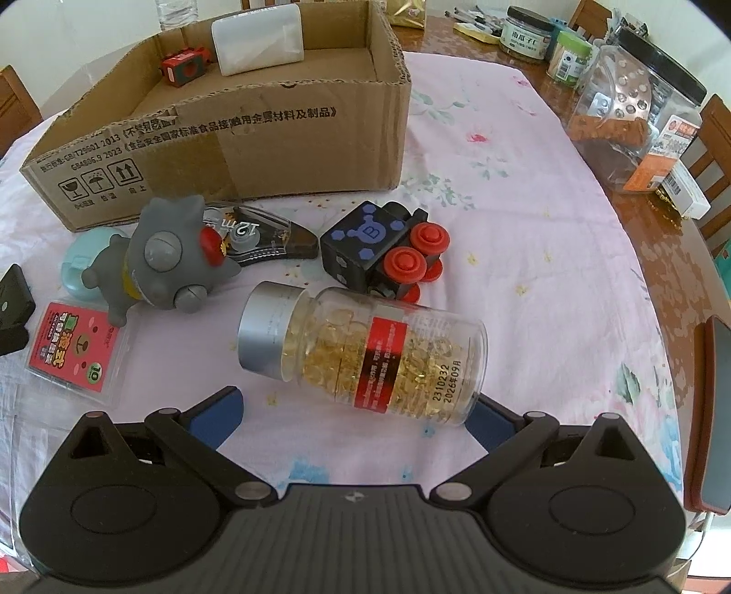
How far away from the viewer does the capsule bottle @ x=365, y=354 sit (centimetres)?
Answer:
11.6 cm, roughly.
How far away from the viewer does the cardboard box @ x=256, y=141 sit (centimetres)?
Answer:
15.3 cm, roughly.
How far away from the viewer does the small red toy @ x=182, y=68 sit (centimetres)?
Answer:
24.0 cm, roughly.
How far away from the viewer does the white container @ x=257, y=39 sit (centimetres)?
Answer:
22.8 cm, roughly.
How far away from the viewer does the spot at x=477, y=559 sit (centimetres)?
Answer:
3.8 cm, roughly.
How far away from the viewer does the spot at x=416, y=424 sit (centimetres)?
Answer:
14.4 cm, roughly.
